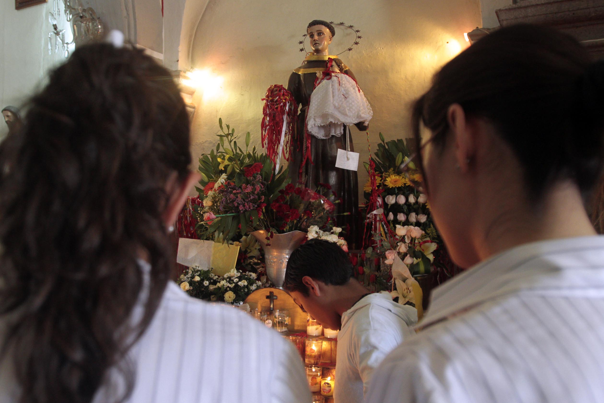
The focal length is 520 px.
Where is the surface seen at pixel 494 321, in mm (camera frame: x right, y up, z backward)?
(210, -131, -577)

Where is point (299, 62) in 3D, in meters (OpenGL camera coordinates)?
(-0.02, 1.41, -5.28)

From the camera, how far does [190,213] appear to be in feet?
12.6

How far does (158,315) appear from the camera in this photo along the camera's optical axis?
0.58m

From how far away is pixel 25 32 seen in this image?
7144mm

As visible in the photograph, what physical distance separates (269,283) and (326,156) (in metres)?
1.29

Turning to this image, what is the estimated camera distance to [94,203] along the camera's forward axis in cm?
49

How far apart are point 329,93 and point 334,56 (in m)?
0.77

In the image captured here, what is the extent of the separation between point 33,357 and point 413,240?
2.72 metres

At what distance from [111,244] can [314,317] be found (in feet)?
5.52

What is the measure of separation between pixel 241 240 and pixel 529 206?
2860 millimetres

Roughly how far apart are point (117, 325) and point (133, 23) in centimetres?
348

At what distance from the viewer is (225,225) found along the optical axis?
3.33 metres

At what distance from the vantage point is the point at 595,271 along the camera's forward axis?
60 cm

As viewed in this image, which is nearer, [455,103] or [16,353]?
[16,353]

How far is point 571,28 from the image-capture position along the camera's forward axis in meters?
2.52

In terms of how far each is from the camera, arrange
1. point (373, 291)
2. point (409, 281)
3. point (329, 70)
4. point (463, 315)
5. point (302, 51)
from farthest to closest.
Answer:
point (302, 51)
point (329, 70)
point (373, 291)
point (409, 281)
point (463, 315)

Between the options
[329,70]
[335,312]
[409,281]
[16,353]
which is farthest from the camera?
[329,70]

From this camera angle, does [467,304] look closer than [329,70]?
Yes

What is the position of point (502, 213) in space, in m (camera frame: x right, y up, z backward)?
(0.26, -0.02, -0.69)

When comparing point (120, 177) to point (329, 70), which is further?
point (329, 70)

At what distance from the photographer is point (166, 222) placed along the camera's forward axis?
604mm

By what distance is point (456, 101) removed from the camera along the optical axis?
71cm
